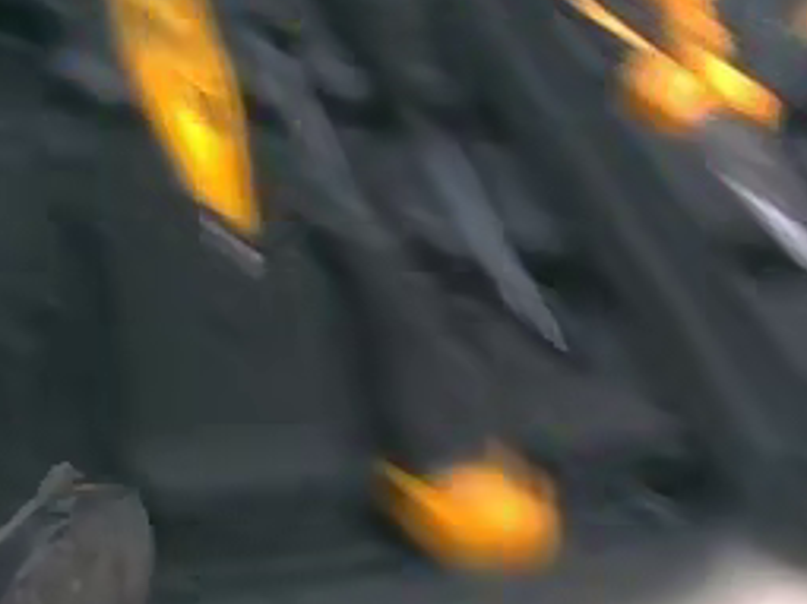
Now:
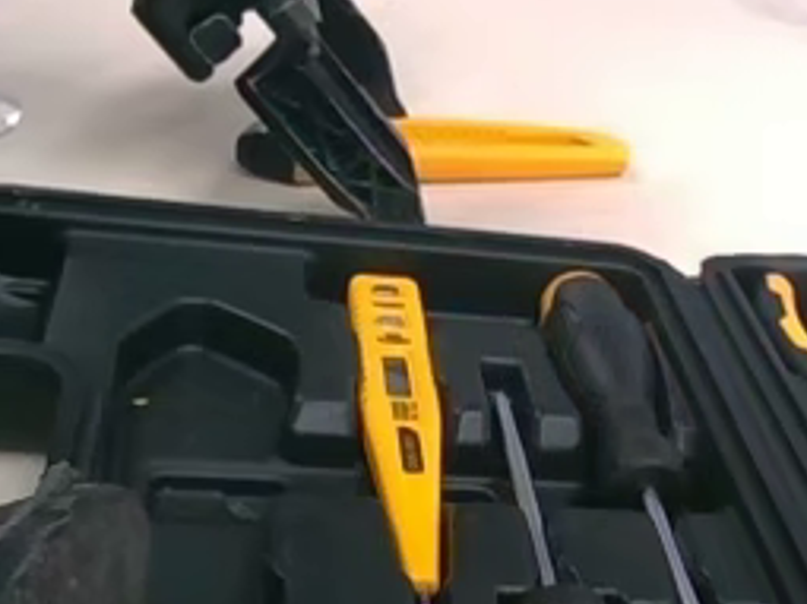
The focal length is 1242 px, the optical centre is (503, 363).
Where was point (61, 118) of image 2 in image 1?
out of view
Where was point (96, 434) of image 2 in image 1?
out of view
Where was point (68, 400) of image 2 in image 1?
out of view
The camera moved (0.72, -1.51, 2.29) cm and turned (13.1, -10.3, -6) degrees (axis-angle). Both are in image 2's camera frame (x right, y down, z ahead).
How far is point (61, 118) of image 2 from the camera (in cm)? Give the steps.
Same point in image 1: out of view, so can't triangulate
Depth by eye: about 40.9 cm
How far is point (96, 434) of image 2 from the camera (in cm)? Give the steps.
Same point in image 1: out of view, so can't triangulate
Depth by eye: about 25.1 cm
